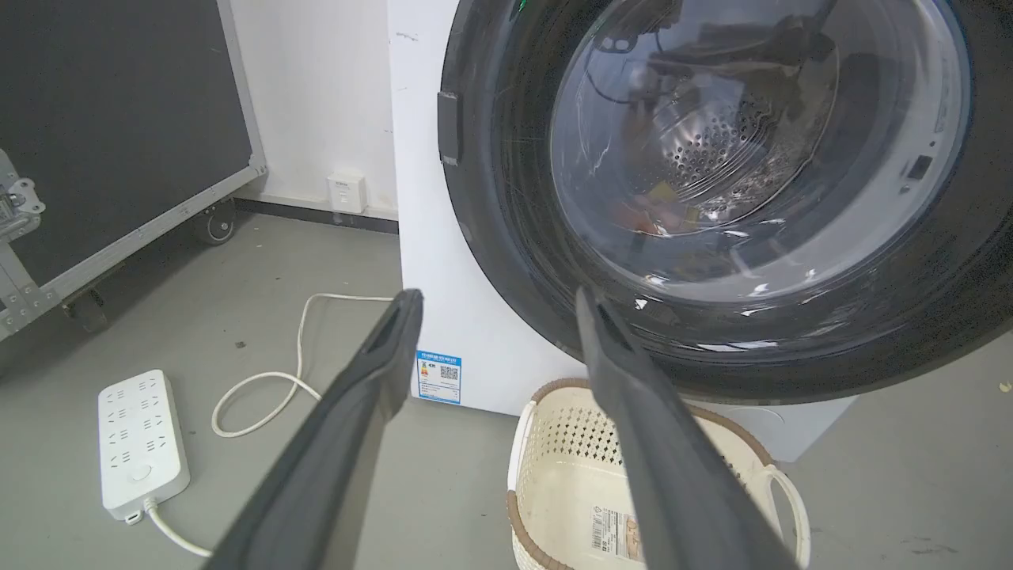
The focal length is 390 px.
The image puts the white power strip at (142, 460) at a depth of 51.1cm.
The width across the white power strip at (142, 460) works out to 10.7cm.
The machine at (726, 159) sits 38.6cm from the camera.
